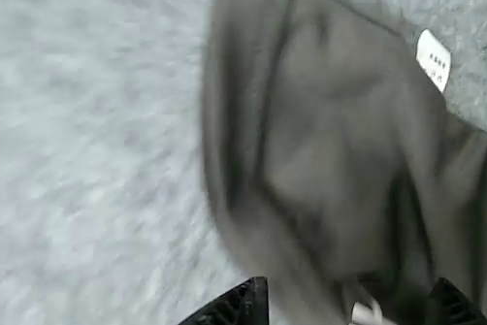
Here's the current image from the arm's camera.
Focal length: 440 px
[request] How far does the white tag extend at its longest (cm)?
[reply] 1.5cm
[request] how far away is the white tag from the camera in this shot
(Unit: cm)
[reply] 13.4cm
[request] Say the depth of the shirt. (Unit: cm)
[reply] 13.9cm
